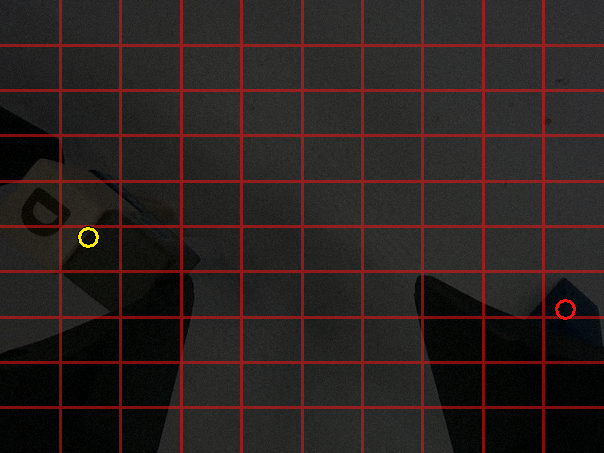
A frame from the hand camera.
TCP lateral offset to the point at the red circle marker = 14.5 centimeters right
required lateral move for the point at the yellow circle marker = Left
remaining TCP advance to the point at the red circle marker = 1.7 centimeters
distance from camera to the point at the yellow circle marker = 12.6 centimeters
